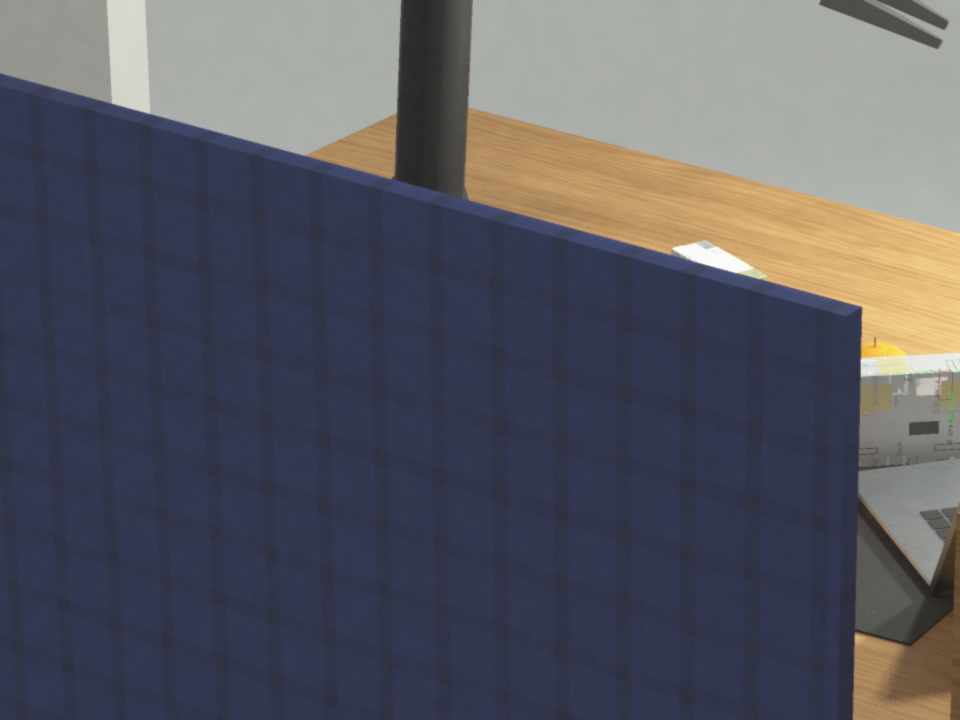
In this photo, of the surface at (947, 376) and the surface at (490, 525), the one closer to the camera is the surface at (490, 525).
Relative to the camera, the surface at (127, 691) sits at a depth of 3.53 m.
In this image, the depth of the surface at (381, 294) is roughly 3.22 m.
